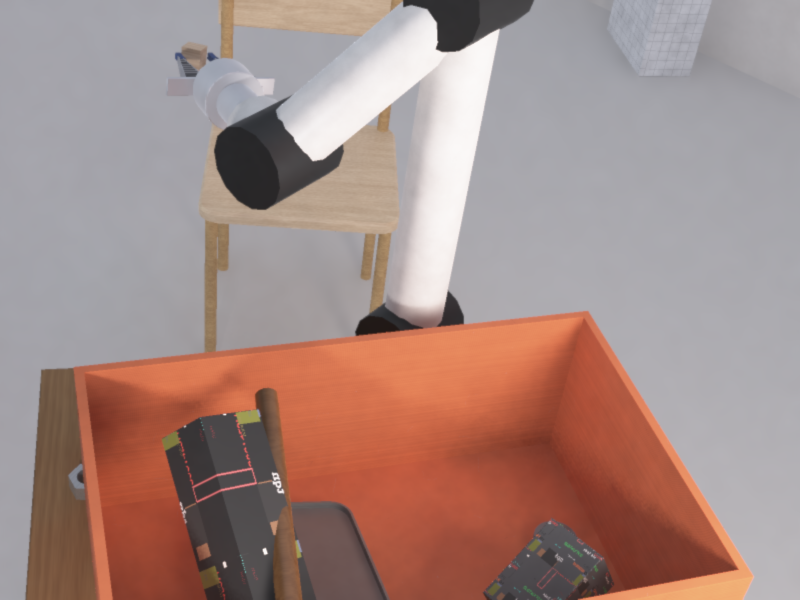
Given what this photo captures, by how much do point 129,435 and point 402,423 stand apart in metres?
0.328

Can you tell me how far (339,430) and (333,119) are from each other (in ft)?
1.299

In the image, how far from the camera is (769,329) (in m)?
3.163

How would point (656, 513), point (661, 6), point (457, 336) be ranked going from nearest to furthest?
point (656, 513)
point (457, 336)
point (661, 6)

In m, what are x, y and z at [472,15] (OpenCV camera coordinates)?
(0.070, -0.274, 1.129)

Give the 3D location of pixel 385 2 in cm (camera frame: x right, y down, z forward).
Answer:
(-3.3, -67.2, 264.8)

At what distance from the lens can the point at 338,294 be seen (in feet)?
10.097

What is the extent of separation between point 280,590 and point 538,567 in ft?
0.966

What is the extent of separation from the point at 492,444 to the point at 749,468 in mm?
1437

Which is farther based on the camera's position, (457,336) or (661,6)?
(661,6)

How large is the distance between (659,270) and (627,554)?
6.747 ft

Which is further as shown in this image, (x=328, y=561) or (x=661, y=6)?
(x=661, y=6)

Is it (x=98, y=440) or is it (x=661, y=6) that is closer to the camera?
(x=98, y=440)

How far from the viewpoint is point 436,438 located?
4.815 feet

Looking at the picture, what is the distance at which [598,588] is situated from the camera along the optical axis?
4.106ft

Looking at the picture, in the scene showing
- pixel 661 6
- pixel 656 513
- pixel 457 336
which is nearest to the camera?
pixel 656 513

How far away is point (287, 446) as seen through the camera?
1400mm

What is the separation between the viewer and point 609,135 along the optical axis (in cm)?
387.6

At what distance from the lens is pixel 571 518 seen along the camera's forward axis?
4.728 feet

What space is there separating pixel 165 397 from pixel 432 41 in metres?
0.483

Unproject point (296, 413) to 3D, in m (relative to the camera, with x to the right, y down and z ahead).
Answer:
(-0.121, 0.132, 1.368)

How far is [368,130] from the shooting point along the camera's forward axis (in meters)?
2.847

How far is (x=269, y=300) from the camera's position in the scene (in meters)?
3.028
